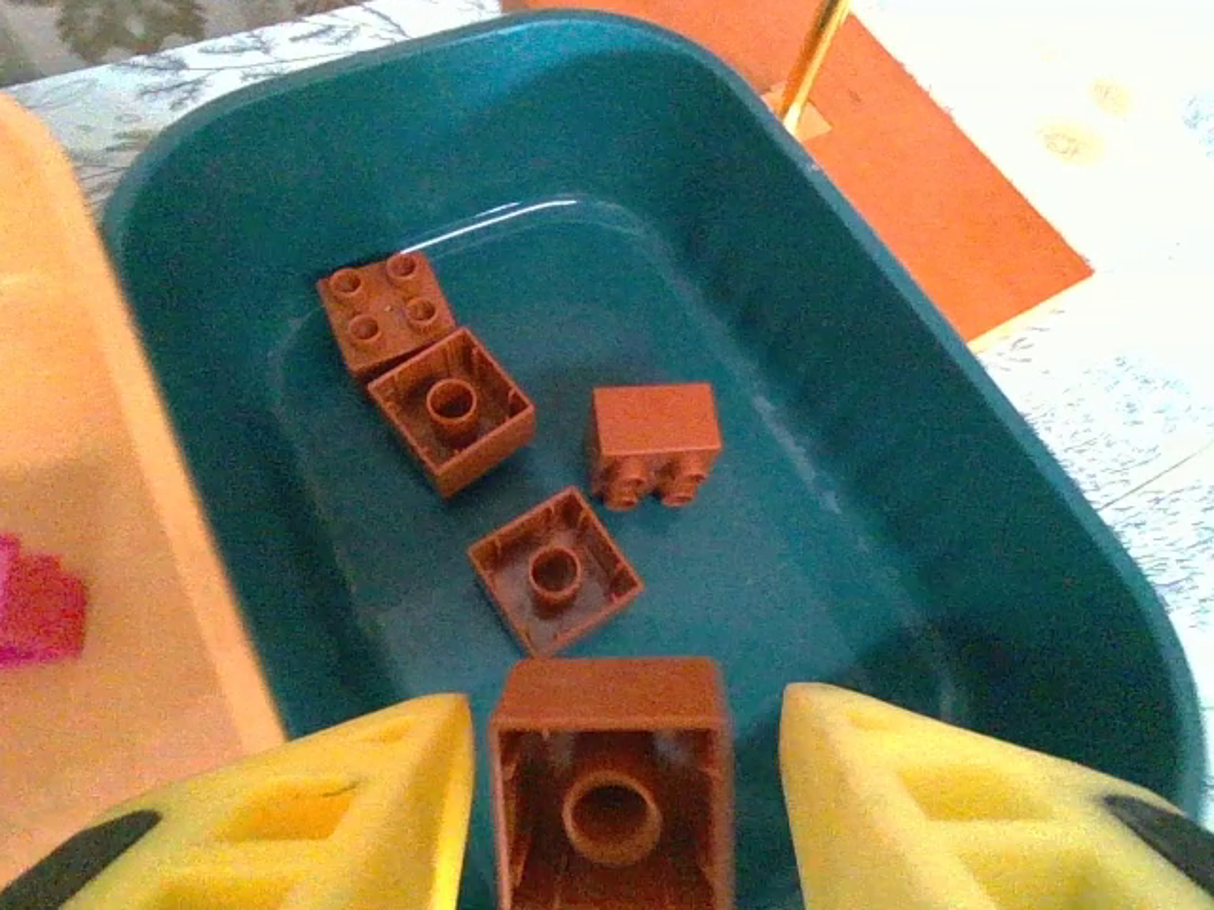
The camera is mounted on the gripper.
The true width of the orange-brown lego located at (554,573) is 3.2 cm.
The distance between the camera and the orange-brown lego located at (554,573) comes out to 18.7 cm.
